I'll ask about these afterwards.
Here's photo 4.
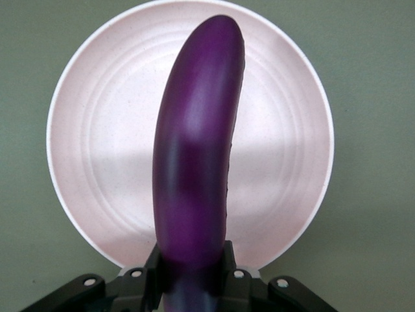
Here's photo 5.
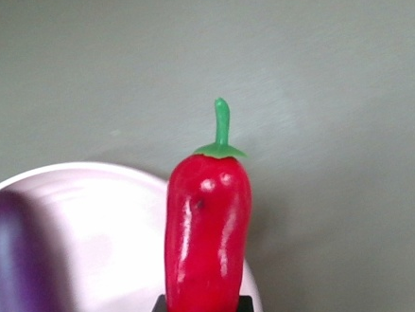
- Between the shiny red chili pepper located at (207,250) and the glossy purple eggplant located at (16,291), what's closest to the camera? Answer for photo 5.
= shiny red chili pepper
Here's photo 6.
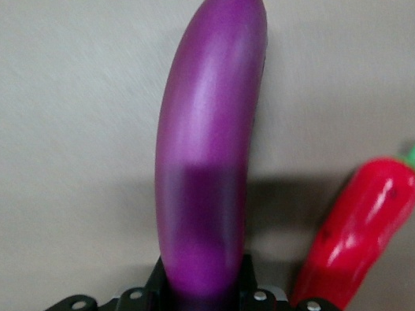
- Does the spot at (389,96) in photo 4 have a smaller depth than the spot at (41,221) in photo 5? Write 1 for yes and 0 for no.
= 1
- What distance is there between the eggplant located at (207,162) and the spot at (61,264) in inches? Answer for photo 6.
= 4.7
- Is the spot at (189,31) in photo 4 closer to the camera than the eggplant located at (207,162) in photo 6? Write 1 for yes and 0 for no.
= 0
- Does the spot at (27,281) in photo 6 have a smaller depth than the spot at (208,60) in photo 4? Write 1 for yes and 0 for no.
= 0
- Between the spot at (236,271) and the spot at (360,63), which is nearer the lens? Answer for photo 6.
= spot at (236,271)
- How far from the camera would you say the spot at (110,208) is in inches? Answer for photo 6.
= 6.6
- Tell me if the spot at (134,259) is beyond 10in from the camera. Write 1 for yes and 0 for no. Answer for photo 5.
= 0
